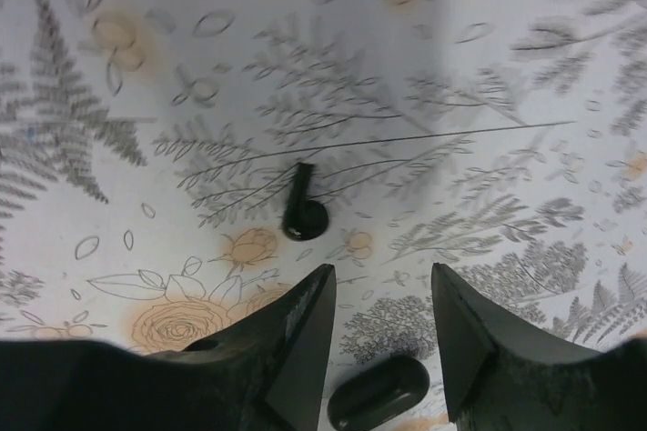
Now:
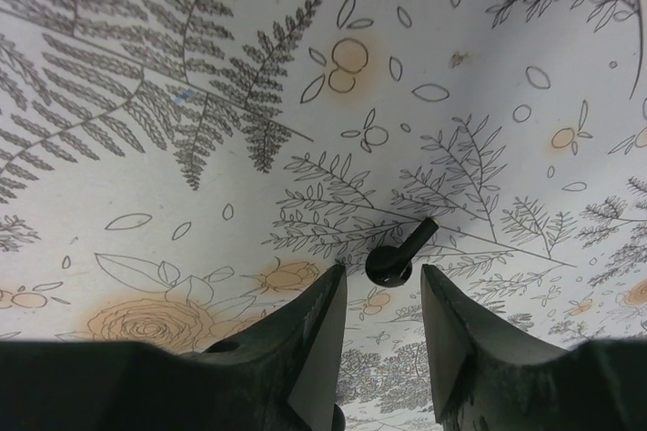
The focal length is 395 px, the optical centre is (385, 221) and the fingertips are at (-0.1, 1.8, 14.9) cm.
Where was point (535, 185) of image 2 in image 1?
[417, 54]
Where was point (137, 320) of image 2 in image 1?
[165, 325]
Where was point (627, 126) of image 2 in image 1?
out of view
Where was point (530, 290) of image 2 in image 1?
[537, 170]
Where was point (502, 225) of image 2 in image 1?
[422, 114]
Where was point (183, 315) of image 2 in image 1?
[196, 311]
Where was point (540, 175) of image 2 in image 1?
[413, 41]
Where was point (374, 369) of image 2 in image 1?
[425, 313]
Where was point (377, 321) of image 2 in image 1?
[379, 263]
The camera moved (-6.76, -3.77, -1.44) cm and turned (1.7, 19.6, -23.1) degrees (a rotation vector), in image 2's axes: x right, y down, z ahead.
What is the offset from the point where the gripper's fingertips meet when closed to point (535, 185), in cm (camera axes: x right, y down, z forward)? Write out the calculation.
In image 1: (417, 54)
Lens distortion: small
Corrected for the turn = (417, 54) rotated by (-1.7, -19.6, 23.1) degrees = (345, 66)
Disparity in x = 345 - 535 = -190 px
Pixels from centre = 345 - 385 = -40 px
Depth = (focal length * move right - pixels from centre * move ahead) / disparity = (395 * (-6.76) - (-40) * (-1.44)) / (-190) = (-2670.2 - 57.6) / (-190) = -2727.8 / (-190) = 14.4 cm
Right of the camera = (x - centre x) * depth / focal length = (535 - 385) * 14.4 / 395 = 5.5 cm
Down from the camera = (y - centre y) * depth / focal length = (185 - 221) * 14.4 / 395 = -1.3 cm
From the fingertips = (right, down, depth) - fingertips = (5.5, -1.3, 14.4) - (-0.1, 1.8, 14.9) = (5.6, -3.1, -0.5) cm
Is that point where the fingertips would close? no
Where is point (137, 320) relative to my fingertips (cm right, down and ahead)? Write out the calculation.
In image 1: (165, 325)
Lens distortion: small
Corrected for the turn = (165, 325) rotated by (-1.7, -19.6, 23.1) degrees = (-103, 214)
Disparity in x = -103 - 137 = -240 px
Pixels from centre = -103 - 385 = -488 px
Depth = (focal length * move right - pixels from centre * move ahead) / disparity = (395 * (-6.76) - (-488) * (-1.44)) / (-240) = (-2670.2 - 702.72) / (-240) = -3372.92 / (-240) = 14.1 cm
Right of the camera = (x - centre x) * depth / focal length = (137 - 385) * 14.1 / 395 = -8.9 cm
Down from the camera = (y - centre y) * depth / focal length = (320 - 221) * 14.1 / 395 = 3.5 cm
From the fingertips = (right, down, depth) - fingertips = (-8.9, 3.5, 14.1) - (-0.1, 1.8, 14.9) = (-8.8, 1.7, -0.8) cm
Is that point where the fingertips would close? no
